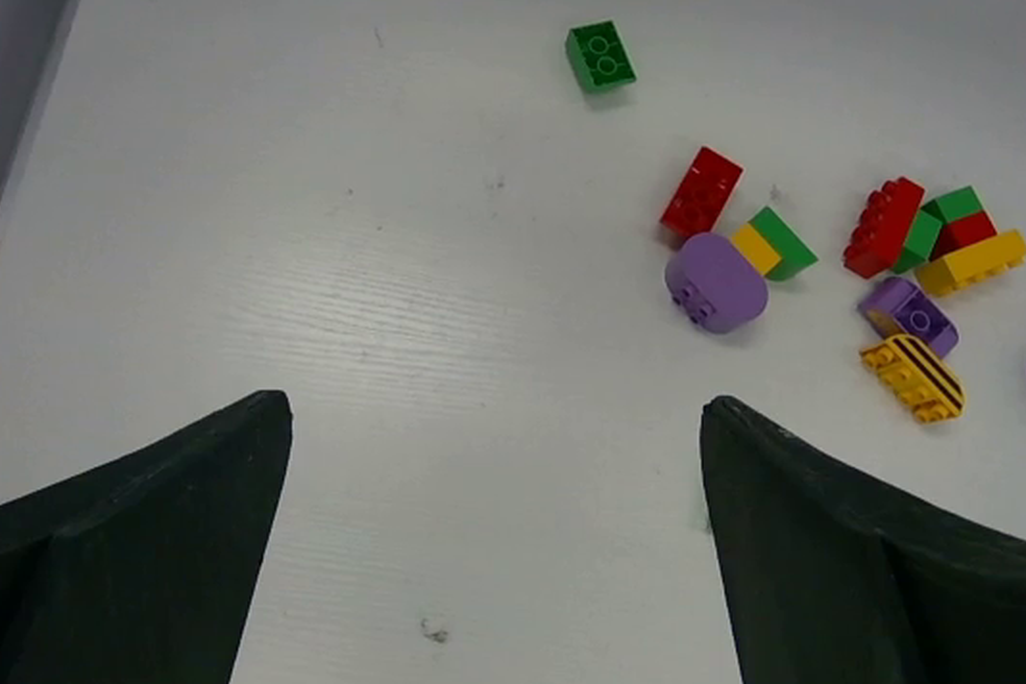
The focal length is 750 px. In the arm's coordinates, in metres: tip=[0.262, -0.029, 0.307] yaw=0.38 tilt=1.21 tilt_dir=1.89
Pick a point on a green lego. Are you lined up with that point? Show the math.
Green lego: pixel (594, 45)
Spot straight below the gripper: (427, 514)
Error right in the image ≈ 0.098 m
Error up in the image ≈ 0.303 m
Image right, in the arm's axes = (cos(yaw), sin(yaw)) = (cos(0.38), sin(0.38)) = (0.929, 0.371)
Image up, in the arm's axes = (-sin(yaw), cos(yaw)) = (-0.371, 0.929)
Move = error right × image right + error up × image up = 0.098 × (0.929, 0.371) + 0.303 × (-0.371, 0.929) = (-0.021, 0.318) m
Goal = tip + move = (0.262, -0.029) + (-0.021, 0.318) = (0.241, 0.289) m
Distance to move = √((-0.021)² + 0.318²) = 0.319 m
Lined up (within 0.02 m)? 0.319 ≥ 0.02, so no
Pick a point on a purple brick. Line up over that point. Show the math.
Purple brick: pixel (719, 289)
Spot straight below the gripper: (427, 514)
Error right in the image ≈ 0.168 m
Error up in the image ≈ 0.131 m
Image right, in the arm's axes = (cos(yaw), sin(yaw)) = (cos(0.38), sin(0.38)) = (0.929, 0.371)
Image up, in the arm's axes = (-sin(yaw), cos(yaw)) = (-0.371, 0.929)
Move = error right × image right + error up × image up = 0.168 × (0.929, 0.371) + 0.131 × (-0.371, 0.929) = (0.107, 0.184) m
Goal = tip + move = (0.262, -0.029) + (0.107, 0.184) = (0.369, 0.155) m
Distance to move = √(0.107² + 0.184²) = 0.213 m
Lined up to begin with (within 0.02 m)? 0.213 ≥ 0.02, so no
